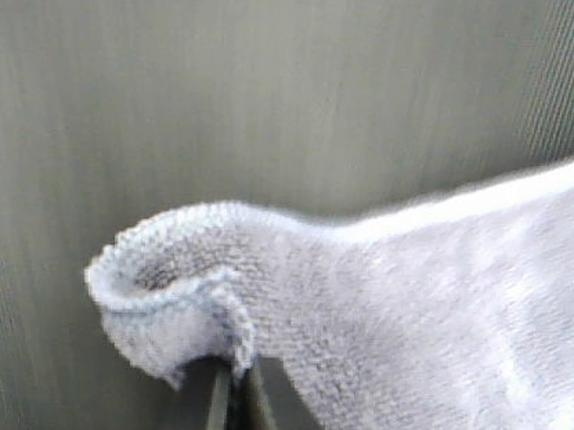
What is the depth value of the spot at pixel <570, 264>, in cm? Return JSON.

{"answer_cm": 17.4}

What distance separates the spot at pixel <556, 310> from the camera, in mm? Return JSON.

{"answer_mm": 171}

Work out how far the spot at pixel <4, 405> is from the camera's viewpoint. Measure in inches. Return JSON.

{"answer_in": 7.3}

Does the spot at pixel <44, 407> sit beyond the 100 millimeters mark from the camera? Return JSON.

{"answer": true}

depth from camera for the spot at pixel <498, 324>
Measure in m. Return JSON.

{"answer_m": 0.168}

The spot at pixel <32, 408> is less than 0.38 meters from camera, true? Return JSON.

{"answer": true}

